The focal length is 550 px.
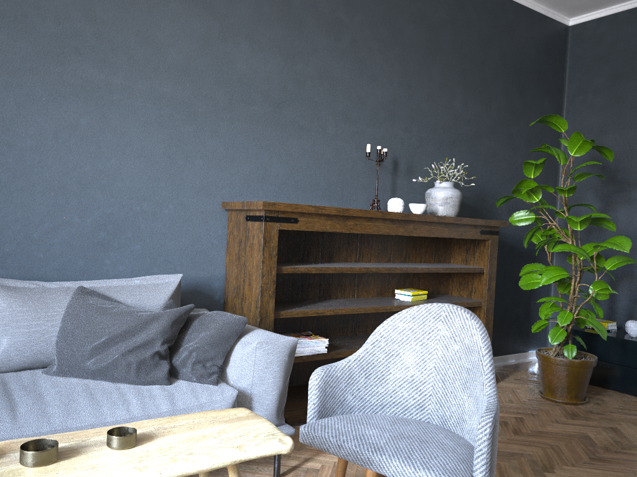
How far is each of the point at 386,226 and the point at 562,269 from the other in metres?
1.42

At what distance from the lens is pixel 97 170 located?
105 inches

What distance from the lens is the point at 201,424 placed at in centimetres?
138

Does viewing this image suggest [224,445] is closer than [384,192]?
Yes

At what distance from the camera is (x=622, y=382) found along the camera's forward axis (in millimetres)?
3893

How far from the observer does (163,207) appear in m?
2.85

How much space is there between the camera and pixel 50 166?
254cm

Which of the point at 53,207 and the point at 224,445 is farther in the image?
the point at 53,207

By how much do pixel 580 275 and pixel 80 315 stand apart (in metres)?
3.08

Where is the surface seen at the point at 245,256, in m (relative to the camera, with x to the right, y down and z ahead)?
(-0.38, 0.05, 2.87)

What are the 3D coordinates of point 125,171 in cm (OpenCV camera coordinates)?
(-95, -38, 273)

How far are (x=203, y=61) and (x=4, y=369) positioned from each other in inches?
69.7

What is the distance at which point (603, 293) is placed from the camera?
11.3 feet

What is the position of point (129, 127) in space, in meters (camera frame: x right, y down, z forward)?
(-0.93, -0.60, 2.73)

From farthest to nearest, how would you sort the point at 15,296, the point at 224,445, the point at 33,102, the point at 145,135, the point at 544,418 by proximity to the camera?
the point at 544,418 > the point at 145,135 > the point at 33,102 > the point at 15,296 > the point at 224,445

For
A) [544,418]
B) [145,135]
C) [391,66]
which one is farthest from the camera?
[391,66]

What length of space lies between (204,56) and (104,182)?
86cm

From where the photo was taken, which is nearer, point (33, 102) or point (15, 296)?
point (15, 296)

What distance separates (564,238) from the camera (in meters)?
3.69

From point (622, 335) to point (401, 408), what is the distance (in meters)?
2.86

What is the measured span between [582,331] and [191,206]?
3036 millimetres

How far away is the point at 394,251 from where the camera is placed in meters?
3.75

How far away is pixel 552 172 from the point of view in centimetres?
483
